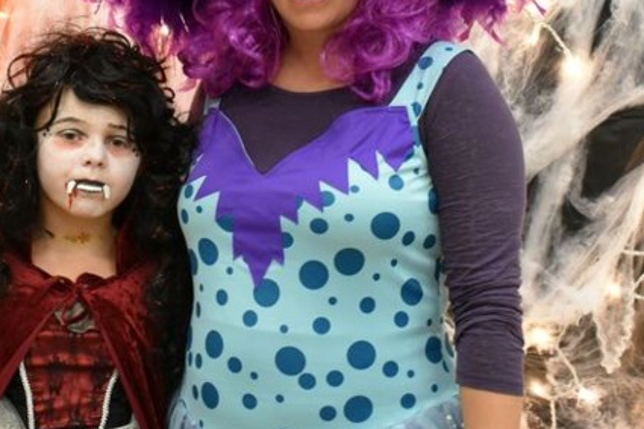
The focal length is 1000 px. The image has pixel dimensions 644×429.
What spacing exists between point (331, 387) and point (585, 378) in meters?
1.03

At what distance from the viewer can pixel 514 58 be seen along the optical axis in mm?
2020

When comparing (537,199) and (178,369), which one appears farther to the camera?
(537,199)

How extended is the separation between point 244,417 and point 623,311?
42.9 inches

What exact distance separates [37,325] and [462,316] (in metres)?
0.58

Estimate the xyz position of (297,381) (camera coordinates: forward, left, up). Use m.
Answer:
(1.27, 0.03, -0.20)

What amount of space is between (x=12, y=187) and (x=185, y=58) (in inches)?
12.1

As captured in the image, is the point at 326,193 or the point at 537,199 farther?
the point at 537,199

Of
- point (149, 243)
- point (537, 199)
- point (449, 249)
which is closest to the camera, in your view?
point (449, 249)

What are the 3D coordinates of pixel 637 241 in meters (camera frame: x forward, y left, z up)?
(2.11, -0.64, -0.05)

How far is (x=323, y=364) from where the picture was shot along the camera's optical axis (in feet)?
4.13

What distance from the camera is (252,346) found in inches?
50.2

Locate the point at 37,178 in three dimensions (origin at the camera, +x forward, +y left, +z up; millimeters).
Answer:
(1397, 404, 51)

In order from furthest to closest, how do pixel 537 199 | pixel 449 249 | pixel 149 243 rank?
pixel 537 199, pixel 149 243, pixel 449 249

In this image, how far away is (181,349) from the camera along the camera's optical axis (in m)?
1.46

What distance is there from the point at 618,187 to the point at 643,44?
0.29 metres

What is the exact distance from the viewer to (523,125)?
2045mm

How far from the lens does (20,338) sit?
4.48ft

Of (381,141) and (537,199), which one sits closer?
(381,141)

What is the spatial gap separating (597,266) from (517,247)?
944mm

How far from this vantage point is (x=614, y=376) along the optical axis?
2.15 meters

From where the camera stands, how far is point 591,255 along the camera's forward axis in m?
2.10

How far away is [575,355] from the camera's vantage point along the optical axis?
2128 mm
